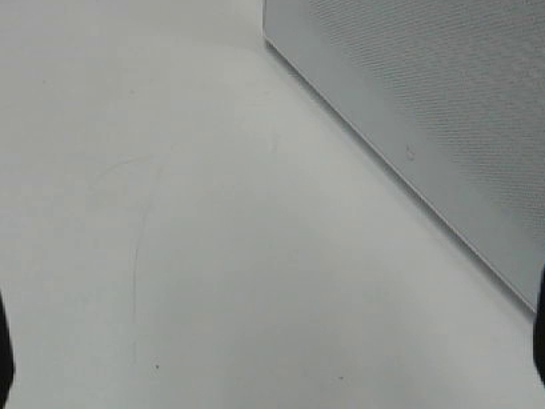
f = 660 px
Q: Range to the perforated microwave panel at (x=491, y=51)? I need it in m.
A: approximately 0.339 metres
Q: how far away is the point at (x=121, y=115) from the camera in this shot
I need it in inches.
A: approximately 19.6 inches
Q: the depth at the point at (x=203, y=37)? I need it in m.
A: approximately 0.557 metres
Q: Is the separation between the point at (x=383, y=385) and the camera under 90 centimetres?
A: yes
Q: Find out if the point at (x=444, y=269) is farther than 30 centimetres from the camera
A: yes
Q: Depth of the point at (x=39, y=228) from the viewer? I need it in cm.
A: approximately 43.1 centimetres
